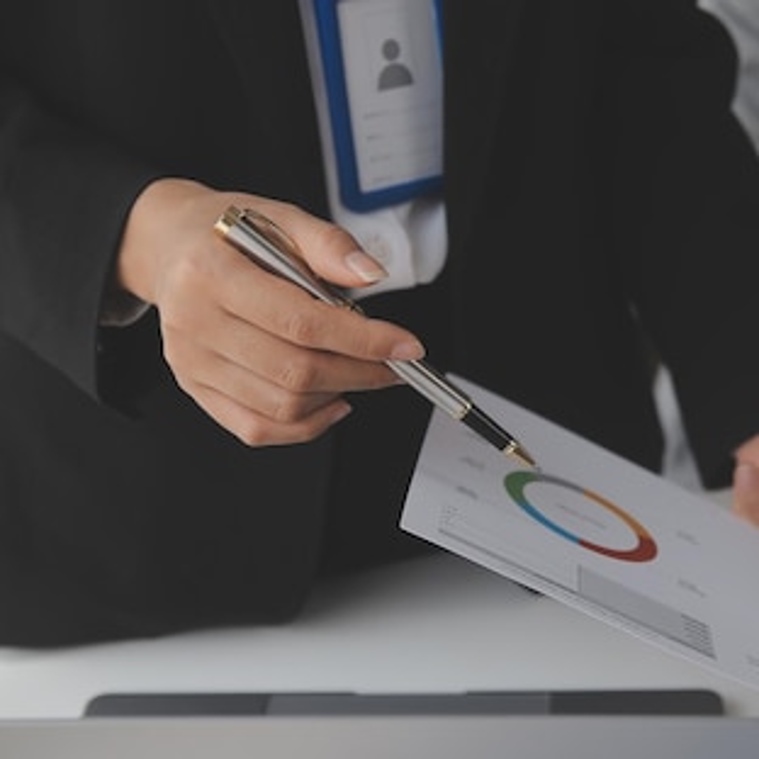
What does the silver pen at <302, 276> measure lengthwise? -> 5.8 inches
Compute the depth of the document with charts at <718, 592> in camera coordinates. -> 40.1 inches
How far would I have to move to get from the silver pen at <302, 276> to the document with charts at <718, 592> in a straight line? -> 8.2 inches
